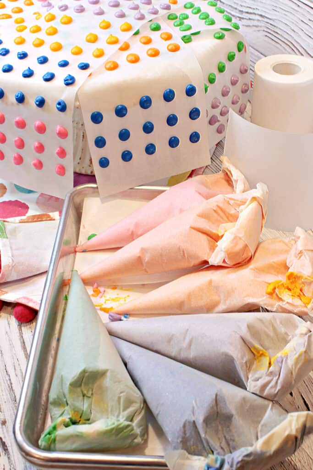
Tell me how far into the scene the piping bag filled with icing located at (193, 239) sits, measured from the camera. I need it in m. Its depth is about 0.756 m.
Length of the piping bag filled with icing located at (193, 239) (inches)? Maybe 7.7 in.
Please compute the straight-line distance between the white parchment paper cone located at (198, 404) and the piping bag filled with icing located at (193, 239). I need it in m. About 0.191 m, straight-line.
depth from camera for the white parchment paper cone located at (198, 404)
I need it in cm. Roughly 61.8 cm.
